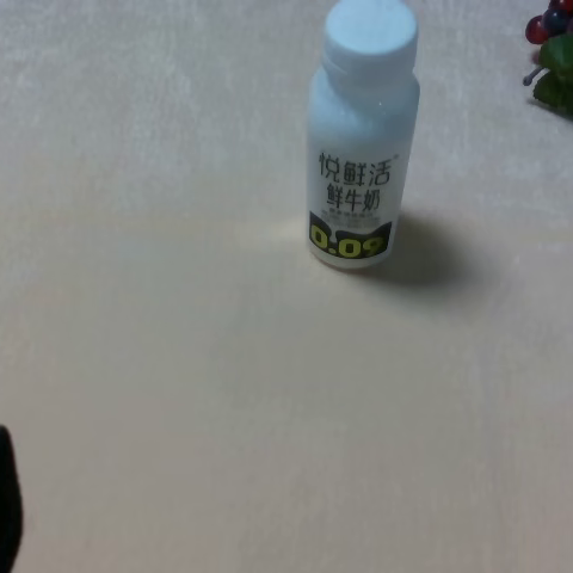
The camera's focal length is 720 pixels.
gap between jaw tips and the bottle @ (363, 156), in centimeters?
approximately 22.7 centimetres
